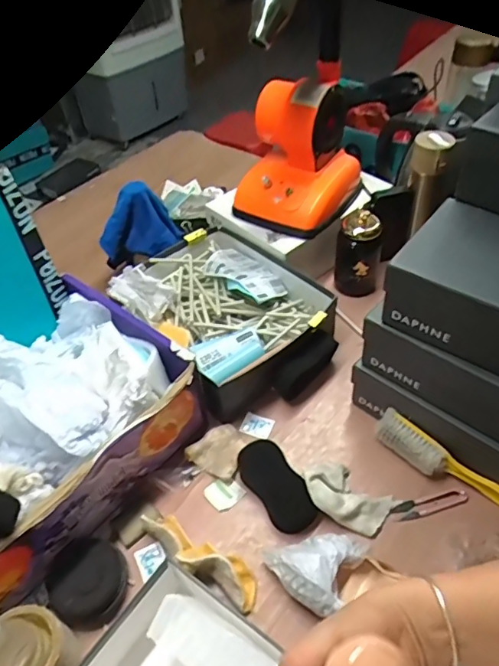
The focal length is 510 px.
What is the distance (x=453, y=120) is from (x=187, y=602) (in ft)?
2.697

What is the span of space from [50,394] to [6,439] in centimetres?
8.5

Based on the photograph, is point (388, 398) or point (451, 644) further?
point (388, 398)

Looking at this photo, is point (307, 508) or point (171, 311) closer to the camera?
point (307, 508)

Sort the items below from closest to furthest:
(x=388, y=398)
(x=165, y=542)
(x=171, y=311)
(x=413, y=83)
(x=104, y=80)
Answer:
(x=165, y=542) < (x=388, y=398) < (x=171, y=311) < (x=413, y=83) < (x=104, y=80)

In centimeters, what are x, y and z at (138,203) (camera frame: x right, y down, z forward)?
(-19.4, -22.5, 89.4)

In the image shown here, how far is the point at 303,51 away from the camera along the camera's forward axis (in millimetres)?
890

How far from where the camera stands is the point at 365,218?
84.0 centimetres

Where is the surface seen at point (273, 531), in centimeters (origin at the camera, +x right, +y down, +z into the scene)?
(3.1, 25.9, 67.0)

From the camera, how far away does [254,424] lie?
0.773m

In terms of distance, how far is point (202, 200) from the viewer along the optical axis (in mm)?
1037

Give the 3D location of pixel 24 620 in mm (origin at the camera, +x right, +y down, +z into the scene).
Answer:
(-229, 292, 524)

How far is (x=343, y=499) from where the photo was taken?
66.3 cm

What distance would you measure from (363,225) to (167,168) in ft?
2.048

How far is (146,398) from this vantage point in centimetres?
66.3

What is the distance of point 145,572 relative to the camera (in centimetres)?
64.6

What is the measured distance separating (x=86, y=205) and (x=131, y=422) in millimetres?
827

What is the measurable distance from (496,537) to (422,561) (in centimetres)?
9.8

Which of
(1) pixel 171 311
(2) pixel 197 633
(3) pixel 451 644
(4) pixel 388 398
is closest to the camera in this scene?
(3) pixel 451 644

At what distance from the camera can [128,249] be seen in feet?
3.128

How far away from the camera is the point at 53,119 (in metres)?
2.603

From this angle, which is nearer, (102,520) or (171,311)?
(102,520)

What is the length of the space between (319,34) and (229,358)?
53.4cm
